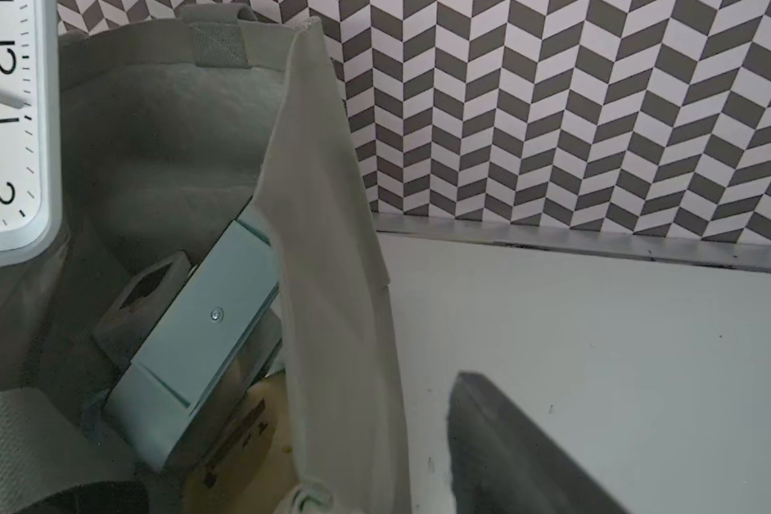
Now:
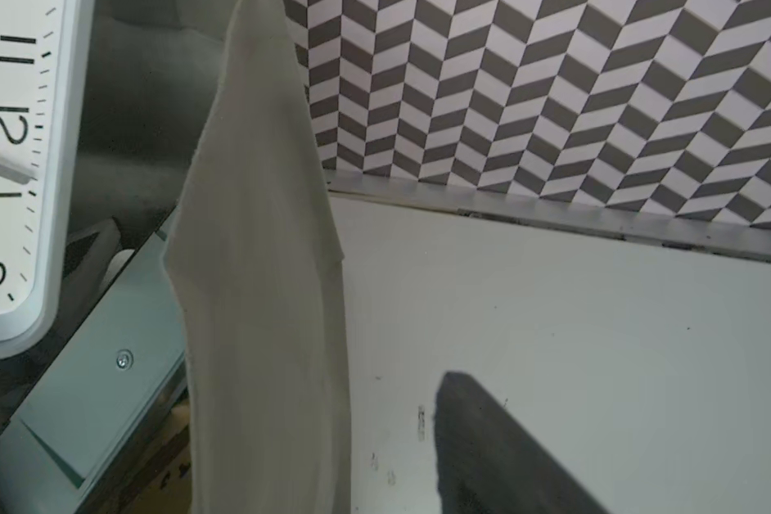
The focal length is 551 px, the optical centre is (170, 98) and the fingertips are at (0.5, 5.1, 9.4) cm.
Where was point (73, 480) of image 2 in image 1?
[182, 402]
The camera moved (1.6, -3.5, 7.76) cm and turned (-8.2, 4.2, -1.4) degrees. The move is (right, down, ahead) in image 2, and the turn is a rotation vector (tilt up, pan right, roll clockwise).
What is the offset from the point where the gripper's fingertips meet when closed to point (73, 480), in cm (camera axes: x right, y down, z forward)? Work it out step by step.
Same point in image 1: (182, 402)
Lens distortion: small
Corrected for the turn = (182, 402) rotated by (8.2, -4.2, 1.4) degrees = (136, 306)
Disparity in y = 306 − 480 = -174 px
Pixels from centre = 306 − 98 = 208 px
Depth = (focal length × move down − pixels from centre × move ahead) ÷ disparity = (551 × (-3.5) − 208 × 7.76) ÷ (-174) = (-1928.5 − 1614.08) ÷ (-174) = -3542.58 ÷ (-174) = 20.4 cm
Right of the camera ≈ -3.7 cm
Down from the camera ≈ 13.2 cm
From the fingertips = (right, down, depth) − fingertips = (-3.7, 13.2, 20.4) − (0.5, 5.1, 9.4) = (-4.2, 8.1, 11.0) cm
Would the fingertips close on that exact spot? no
